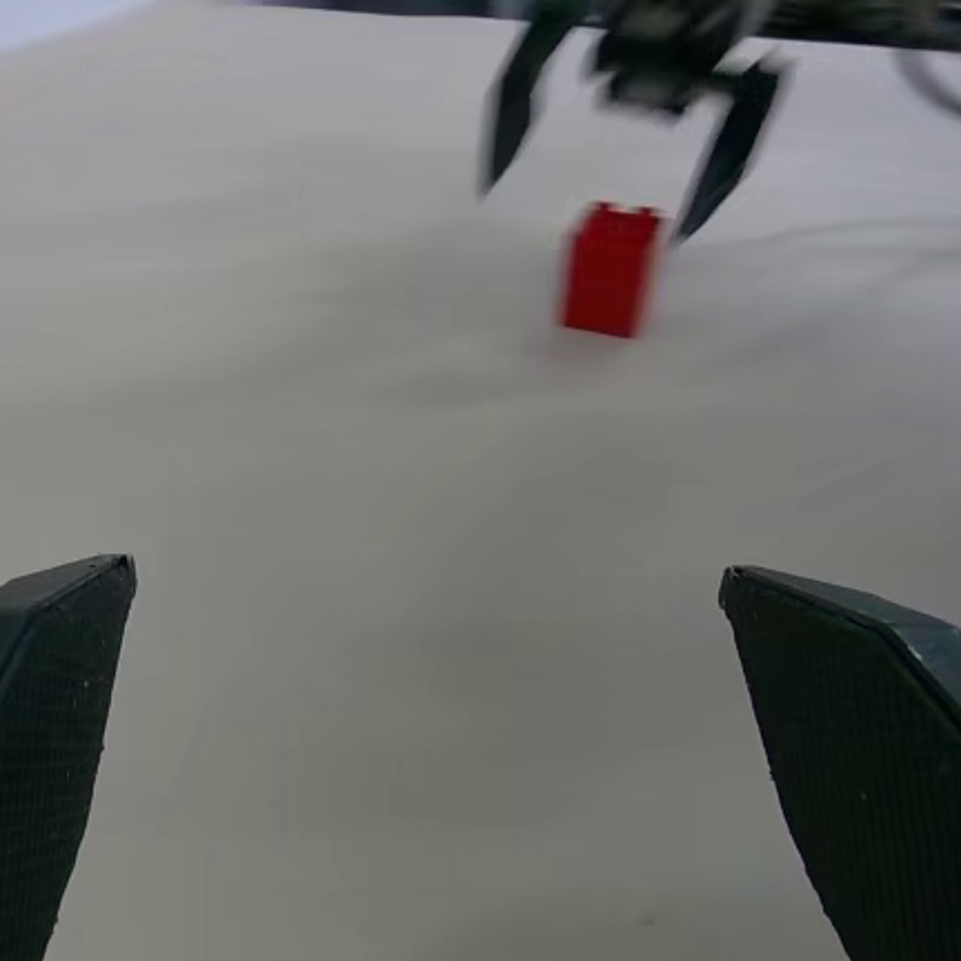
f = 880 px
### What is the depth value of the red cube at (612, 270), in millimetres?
329 mm

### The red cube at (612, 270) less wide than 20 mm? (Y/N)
N

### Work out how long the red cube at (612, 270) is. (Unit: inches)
1.9 in

